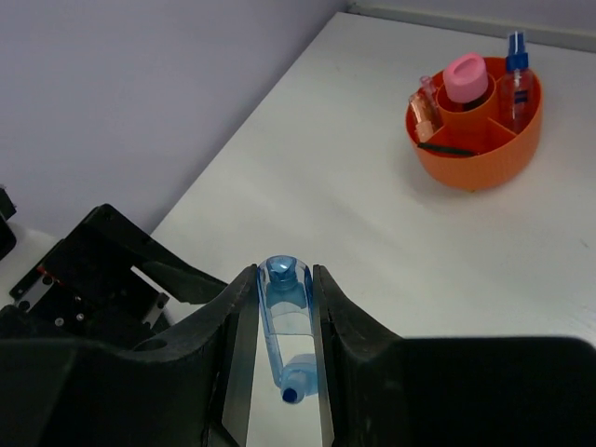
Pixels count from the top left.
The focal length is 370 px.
- pixel (93, 65) vs pixel (449, 159) closest: pixel (449, 159)
- pixel (220, 371) distance to camera: 7.6 cm
- more distant of pixel (468, 227) / pixel (54, 35): pixel (54, 35)
